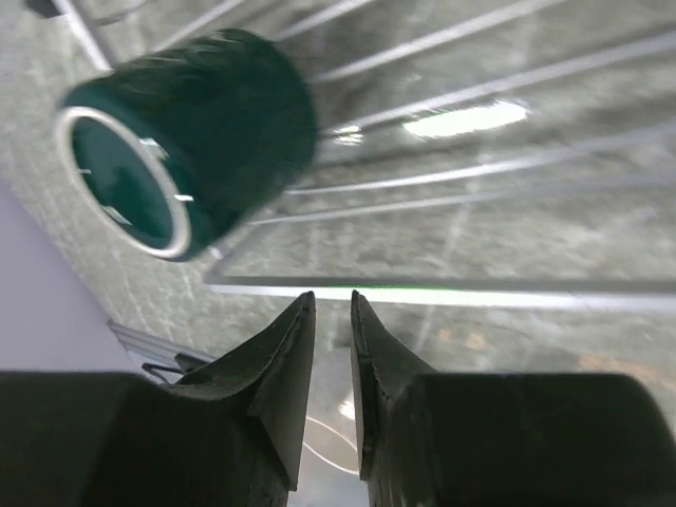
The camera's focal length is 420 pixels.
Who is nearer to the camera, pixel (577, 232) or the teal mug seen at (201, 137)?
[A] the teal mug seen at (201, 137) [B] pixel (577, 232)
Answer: [A]
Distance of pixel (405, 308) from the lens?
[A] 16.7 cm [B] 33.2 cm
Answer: [B]
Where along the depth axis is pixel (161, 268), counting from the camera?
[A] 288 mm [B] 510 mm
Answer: [B]
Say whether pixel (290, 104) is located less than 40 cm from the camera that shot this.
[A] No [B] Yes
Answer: [B]
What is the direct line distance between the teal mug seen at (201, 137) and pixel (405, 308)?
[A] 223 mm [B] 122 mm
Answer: [A]
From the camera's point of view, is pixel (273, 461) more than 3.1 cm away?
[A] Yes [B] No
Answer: [A]
